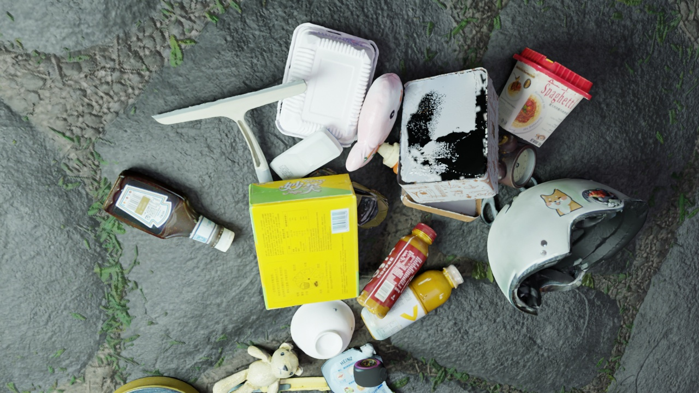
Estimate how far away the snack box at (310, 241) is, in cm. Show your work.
Edge pixels: (305, 177), (305, 304)
True span ≈ 20.1 cm
Apparent span = 304 − 177 = 127 px
Focal length ≈ 500 px
Distance = focal length × true span / apparent span = 500 × 20.1 / 127 = 79.1 cm
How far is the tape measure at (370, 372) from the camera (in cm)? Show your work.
Edge pixels: (353, 372), (386, 372)
True span ≈ 6.0 cm
Apparent span = 386 − 353 = 33 px
Distance = focal length × true span / apparent span = 500 × 6.0 / 33 = 90.9 cm
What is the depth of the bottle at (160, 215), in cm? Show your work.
Edge pixels: (111, 187), (229, 247)
True span ≈ 20.7 cm
Apparent span = √((229 − 111)² + (247 − 187)²) = 132 px
Distance = focal length × true span / apparent span = 500 × 20.7 / 132 = 78.4 cm
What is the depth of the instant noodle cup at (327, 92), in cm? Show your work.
Edge pixels: (330, 29), (302, 138)
True span ≈ 17.3 cm
Apparent span = √((330 − 302)² + (138 − 29)²) = 113 px
Distance = focal length × true span / apparent span = 500 × 17.3 / 113 = 76.5 cm
